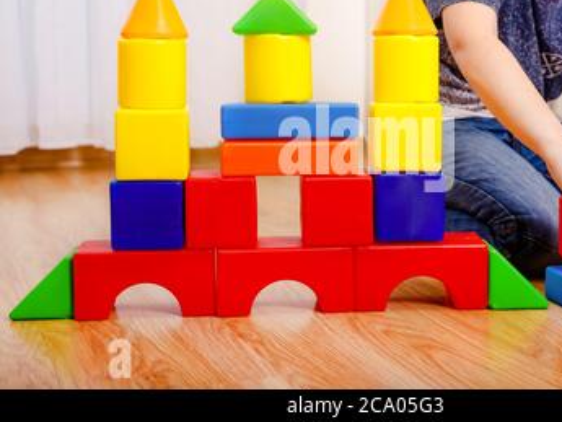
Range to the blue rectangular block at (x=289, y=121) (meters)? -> About 1.75 meters.
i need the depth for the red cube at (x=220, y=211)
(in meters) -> About 1.74 meters.
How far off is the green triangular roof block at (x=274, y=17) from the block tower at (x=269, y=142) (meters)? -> About 0.14 meters.
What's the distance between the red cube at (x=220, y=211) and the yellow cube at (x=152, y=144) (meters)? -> About 0.11 meters.
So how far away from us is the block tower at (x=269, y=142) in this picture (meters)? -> About 1.75 meters.
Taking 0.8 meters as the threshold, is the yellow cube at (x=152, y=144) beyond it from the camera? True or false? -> True.
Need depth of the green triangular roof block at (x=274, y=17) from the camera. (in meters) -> About 1.75 meters.
